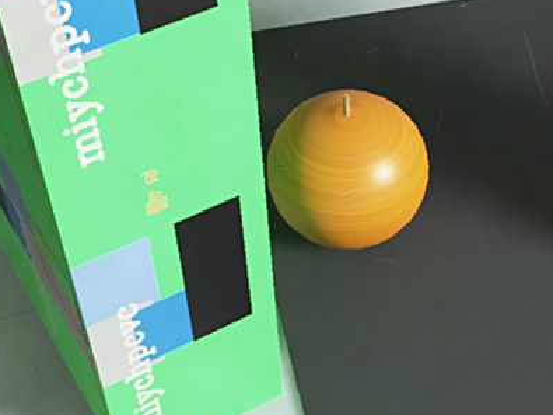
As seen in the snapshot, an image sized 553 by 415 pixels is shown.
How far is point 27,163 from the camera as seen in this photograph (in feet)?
1.172

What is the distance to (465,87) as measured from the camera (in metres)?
0.583

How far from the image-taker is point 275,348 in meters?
0.448

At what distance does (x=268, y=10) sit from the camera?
24.97 inches

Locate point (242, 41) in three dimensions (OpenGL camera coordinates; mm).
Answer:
(-9, 46, -342)

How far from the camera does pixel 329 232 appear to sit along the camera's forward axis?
487mm

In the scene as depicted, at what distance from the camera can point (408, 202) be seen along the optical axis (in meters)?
0.487

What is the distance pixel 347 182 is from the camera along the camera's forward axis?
474mm

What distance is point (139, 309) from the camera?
1.296 feet

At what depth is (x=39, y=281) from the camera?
0.451 m

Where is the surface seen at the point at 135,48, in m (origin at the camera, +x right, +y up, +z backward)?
(-0.037, 0.042, -0.325)

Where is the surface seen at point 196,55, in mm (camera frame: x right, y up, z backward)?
(-22, 42, -337)
